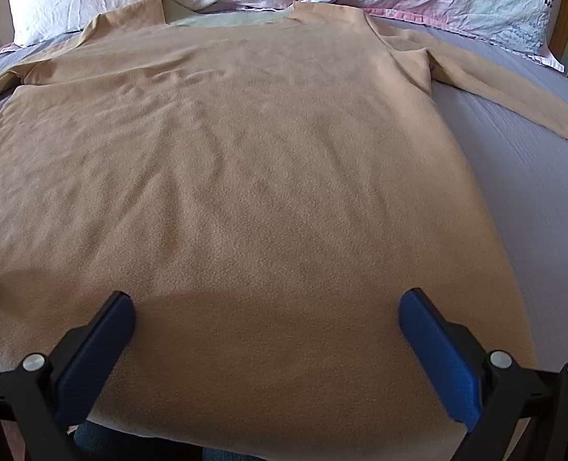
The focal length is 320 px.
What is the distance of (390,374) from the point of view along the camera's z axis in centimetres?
9.8

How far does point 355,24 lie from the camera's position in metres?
0.320

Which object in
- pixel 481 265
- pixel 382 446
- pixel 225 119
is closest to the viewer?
pixel 382 446

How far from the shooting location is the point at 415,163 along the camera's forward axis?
165mm

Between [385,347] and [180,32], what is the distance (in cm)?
37.6

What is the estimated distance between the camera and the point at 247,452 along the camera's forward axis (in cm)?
8.8

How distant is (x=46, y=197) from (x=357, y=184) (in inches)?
6.86

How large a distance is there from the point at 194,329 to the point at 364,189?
0.101m

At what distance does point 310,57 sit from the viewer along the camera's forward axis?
252 millimetres

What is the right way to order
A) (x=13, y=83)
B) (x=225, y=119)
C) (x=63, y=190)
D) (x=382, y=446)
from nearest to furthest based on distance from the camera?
1. (x=382, y=446)
2. (x=63, y=190)
3. (x=225, y=119)
4. (x=13, y=83)

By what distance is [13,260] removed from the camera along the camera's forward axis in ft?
0.389

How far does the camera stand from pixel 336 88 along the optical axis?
217mm

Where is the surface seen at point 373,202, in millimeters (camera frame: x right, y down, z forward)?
(42, -13, 146)

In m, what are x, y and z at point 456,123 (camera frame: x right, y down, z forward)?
(0.135, -0.080, 0.210)

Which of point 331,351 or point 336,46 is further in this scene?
point 336,46

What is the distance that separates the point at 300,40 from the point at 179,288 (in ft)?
0.915

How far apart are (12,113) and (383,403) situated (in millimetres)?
354

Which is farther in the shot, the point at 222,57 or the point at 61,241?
the point at 222,57

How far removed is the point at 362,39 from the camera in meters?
0.287

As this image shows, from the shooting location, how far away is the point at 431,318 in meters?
0.090

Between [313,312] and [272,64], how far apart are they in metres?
0.213

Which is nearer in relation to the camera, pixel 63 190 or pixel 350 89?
pixel 63 190

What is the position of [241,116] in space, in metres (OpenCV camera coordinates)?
(-0.026, -0.072, 0.190)
